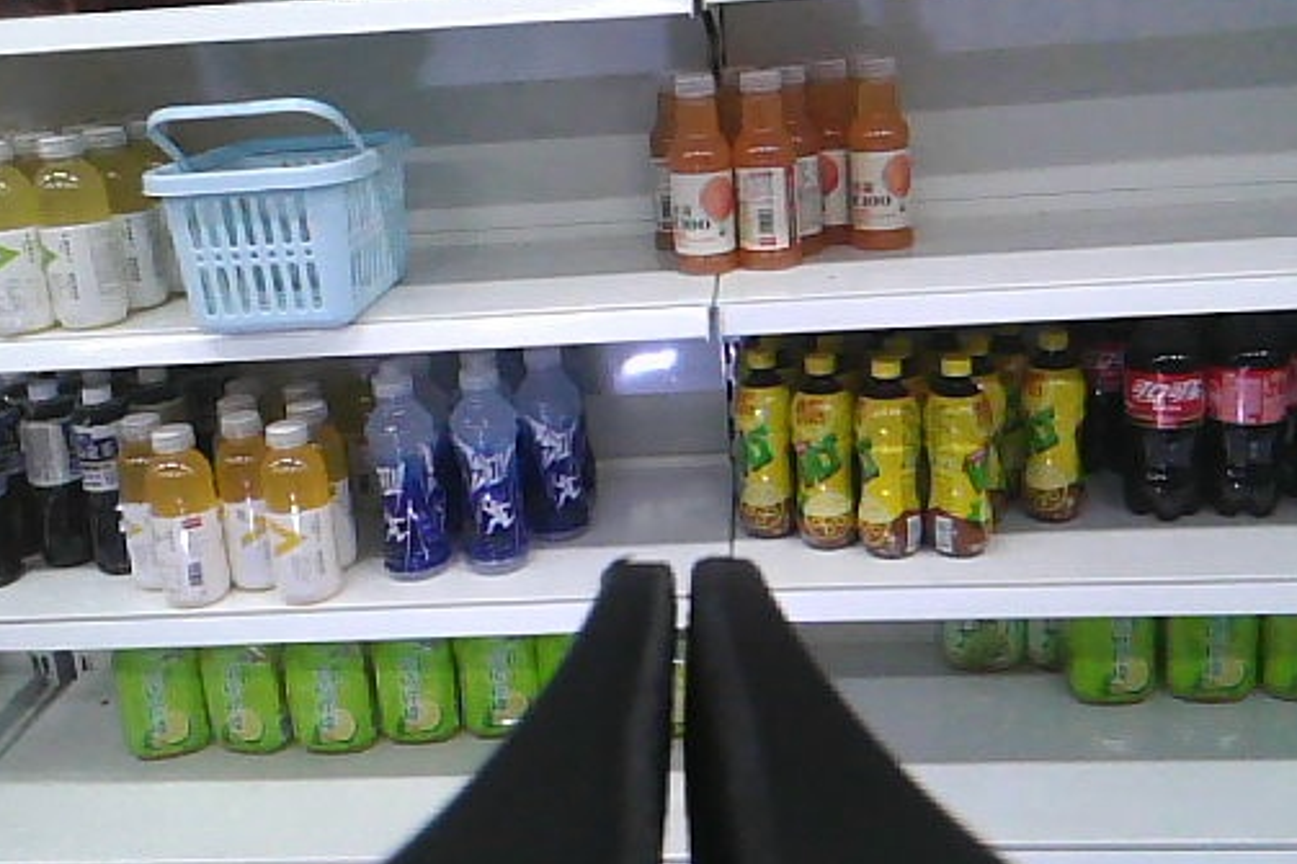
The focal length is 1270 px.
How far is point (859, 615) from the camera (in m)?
1.066
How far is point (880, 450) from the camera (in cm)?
108.2
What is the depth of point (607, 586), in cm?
10.7
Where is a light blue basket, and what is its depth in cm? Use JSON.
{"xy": [292, 225], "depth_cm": 113.0}
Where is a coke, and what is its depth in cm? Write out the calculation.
Pixel: (1169, 354)
Opposite edges: (1128, 419), (1202, 419)
Size in pixels = 1202 - 1128 = 74 px
Real size ≈ 7.1 cm
Distance from the camera = focal length · real size / size in pixels = 1270 · 7.1 / 74 = 121.9 cm
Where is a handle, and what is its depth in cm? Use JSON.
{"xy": [313, 109], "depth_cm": 111.9}
